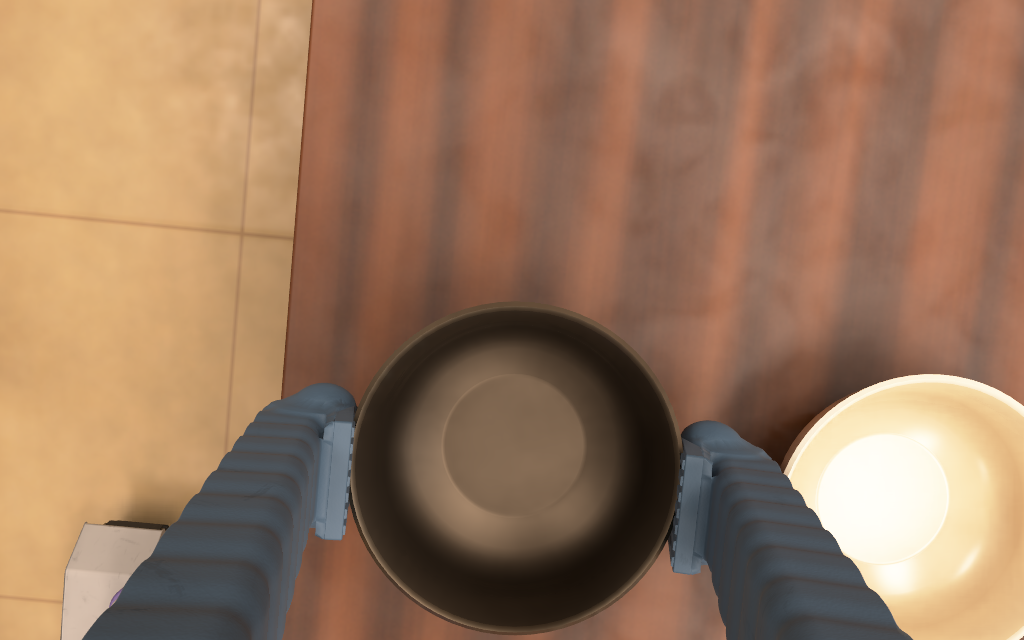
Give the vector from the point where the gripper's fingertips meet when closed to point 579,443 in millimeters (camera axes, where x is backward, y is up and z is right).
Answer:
(-15, 8, 25)

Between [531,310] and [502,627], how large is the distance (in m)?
0.105

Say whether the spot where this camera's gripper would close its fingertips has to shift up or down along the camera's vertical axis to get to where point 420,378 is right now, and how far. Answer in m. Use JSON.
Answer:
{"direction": "up", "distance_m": 0.033}

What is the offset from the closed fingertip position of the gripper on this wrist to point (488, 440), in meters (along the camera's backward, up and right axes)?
(-0.015, 0.009, -0.009)

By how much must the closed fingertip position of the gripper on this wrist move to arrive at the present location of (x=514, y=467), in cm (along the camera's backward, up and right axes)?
(-1.6, -0.1, 0.1)

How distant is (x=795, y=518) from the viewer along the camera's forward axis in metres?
0.210

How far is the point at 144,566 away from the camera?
138 mm

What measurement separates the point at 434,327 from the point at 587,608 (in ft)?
0.346

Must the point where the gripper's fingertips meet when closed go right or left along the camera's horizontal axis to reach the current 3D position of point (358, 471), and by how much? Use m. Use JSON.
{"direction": "left", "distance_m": 0.051}

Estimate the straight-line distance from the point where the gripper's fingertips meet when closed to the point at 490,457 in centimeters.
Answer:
1.8

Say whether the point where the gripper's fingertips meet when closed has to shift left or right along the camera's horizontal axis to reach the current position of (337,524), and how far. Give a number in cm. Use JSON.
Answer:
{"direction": "left", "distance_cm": 5.5}

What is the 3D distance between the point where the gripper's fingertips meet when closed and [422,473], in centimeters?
3.5

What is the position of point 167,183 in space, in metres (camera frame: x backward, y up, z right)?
(-1.180, 0.190, -0.480)

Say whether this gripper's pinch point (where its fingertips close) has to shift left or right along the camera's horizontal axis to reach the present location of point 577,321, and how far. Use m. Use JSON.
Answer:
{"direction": "right", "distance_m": 0.021}

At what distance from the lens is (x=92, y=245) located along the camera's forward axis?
1.185 metres

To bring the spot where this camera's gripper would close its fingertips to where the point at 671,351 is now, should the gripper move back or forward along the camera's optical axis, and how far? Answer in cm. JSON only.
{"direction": "forward", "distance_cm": 4.4}

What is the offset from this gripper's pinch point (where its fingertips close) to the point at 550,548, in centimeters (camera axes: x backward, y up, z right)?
(-1.1, -3.0, 1.4)

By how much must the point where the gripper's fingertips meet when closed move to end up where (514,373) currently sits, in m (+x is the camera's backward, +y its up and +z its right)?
(-0.014, 0.034, 0.001)

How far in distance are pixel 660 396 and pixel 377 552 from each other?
0.105 meters

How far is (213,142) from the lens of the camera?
3.859 ft
